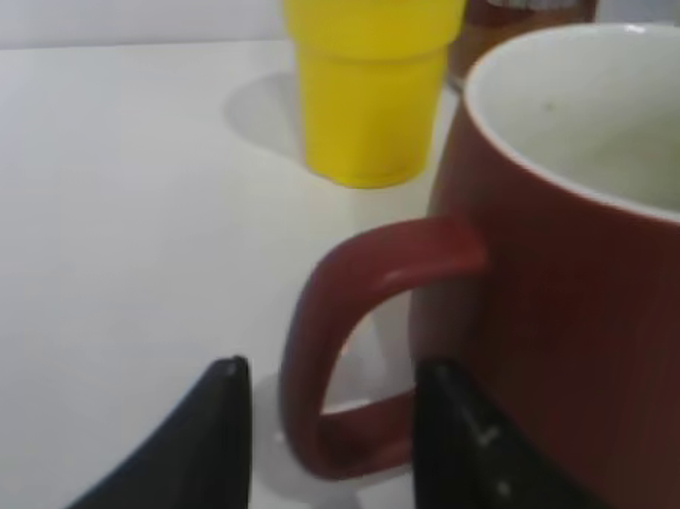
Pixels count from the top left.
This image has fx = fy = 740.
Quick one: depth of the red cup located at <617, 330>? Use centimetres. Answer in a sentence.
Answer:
The red cup located at <617, 330> has a depth from the camera of 11.8 cm.
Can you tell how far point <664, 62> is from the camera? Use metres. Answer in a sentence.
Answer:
From the lens, point <664, 62> is about 0.167 m away.
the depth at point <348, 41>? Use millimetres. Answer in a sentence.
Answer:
Relative to the camera, point <348, 41> sits at a depth of 222 mm.
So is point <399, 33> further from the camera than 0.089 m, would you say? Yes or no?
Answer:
yes
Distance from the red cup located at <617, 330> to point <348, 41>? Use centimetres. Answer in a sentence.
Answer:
The estimated distance from the red cup located at <617, 330> to point <348, 41> is 13.5 cm.
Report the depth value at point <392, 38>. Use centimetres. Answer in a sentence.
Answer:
From where the picture was taken, point <392, 38> is about 22.0 cm away.
